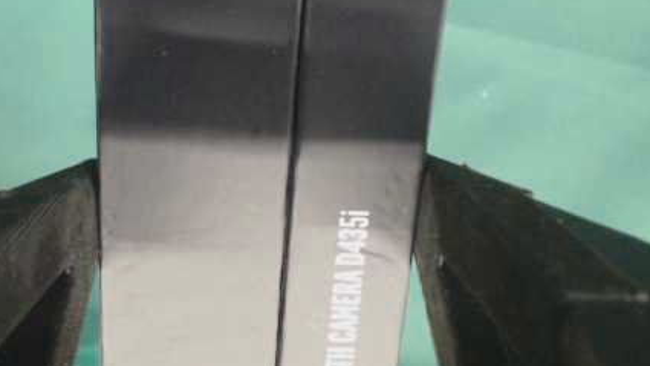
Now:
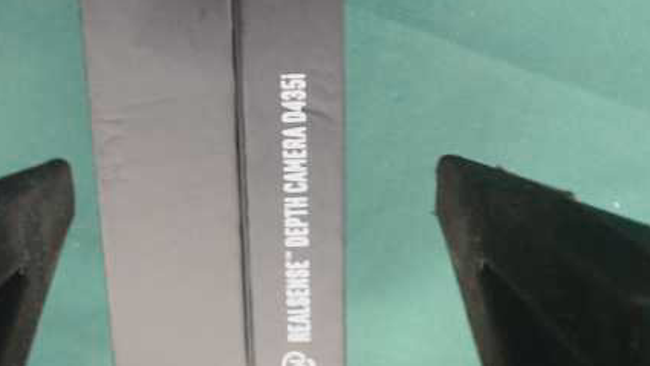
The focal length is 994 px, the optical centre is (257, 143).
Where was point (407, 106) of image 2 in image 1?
hidden
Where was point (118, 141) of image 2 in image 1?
moved
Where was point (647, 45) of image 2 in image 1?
out of view
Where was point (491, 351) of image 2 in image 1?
on the gripper
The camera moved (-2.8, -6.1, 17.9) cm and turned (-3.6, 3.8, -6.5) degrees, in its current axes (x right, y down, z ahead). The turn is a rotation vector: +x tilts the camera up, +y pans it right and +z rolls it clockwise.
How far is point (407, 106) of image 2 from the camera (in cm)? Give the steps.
In image 1: hidden, so can't triangulate
Estimated depth ≈ 29.3 cm
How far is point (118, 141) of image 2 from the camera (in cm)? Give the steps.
In image 1: it moved, so can't triangulate
Estimated depth ≈ 20.6 cm
